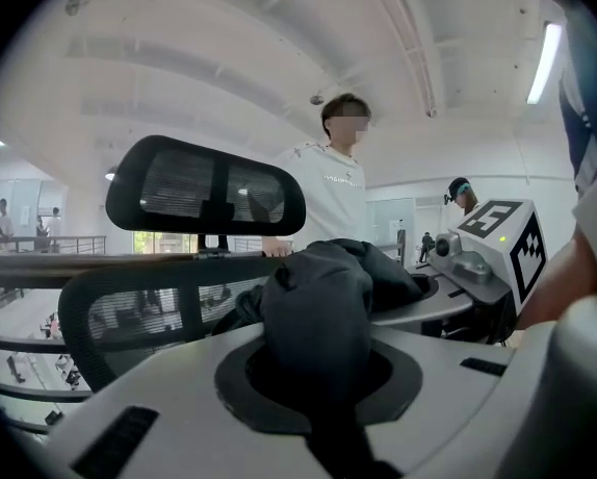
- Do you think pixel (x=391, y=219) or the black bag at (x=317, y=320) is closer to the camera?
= black bag at (x=317, y=320)
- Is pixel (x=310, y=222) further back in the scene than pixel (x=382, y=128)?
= nope
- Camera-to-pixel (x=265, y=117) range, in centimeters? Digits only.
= 278
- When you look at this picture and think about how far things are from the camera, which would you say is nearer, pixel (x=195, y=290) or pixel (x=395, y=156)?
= pixel (x=195, y=290)
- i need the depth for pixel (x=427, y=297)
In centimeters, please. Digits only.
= 10
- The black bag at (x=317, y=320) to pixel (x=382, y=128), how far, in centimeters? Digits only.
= 373
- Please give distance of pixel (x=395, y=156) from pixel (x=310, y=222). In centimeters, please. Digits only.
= 295
